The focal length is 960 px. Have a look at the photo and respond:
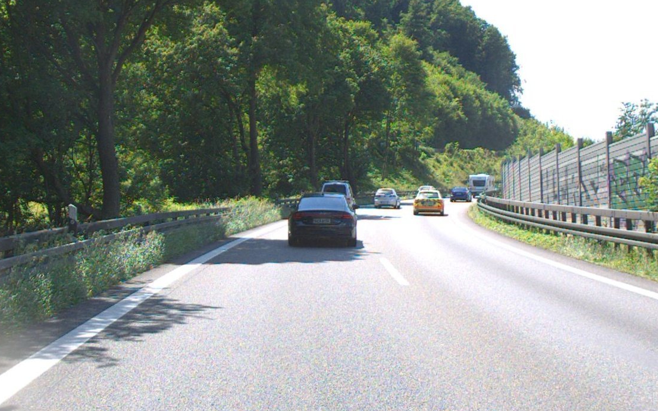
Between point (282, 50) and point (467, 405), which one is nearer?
point (467, 405)

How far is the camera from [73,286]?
12290 millimetres

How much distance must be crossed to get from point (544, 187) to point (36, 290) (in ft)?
107

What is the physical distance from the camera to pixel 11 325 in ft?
31.9

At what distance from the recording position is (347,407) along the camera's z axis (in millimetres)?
6819

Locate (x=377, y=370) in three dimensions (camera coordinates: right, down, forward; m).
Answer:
(0.41, 1.34, 8.24)

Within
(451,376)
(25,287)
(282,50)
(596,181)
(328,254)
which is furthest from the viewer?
(282,50)

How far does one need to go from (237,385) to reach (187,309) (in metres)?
4.90

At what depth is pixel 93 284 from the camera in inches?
535

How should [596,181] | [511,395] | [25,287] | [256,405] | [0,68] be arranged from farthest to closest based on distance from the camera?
[596,181] > [0,68] > [25,287] > [511,395] > [256,405]

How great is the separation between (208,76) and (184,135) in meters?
3.69

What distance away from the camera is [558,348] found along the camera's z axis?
964 centimetres

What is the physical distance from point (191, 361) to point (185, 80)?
4306 centimetres

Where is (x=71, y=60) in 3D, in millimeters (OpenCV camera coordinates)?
(-9084, -4864, 33631)

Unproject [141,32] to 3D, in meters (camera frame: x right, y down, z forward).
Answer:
(-6.00, -5.28, 30.50)

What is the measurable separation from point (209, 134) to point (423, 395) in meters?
47.9

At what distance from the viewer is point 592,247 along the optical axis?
24.7 metres

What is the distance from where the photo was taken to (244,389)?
743cm

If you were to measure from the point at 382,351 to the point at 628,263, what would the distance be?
12610 millimetres

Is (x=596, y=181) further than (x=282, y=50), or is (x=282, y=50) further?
(x=282, y=50)

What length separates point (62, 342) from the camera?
953 centimetres

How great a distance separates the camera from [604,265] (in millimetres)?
21424

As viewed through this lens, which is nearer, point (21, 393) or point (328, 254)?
point (21, 393)
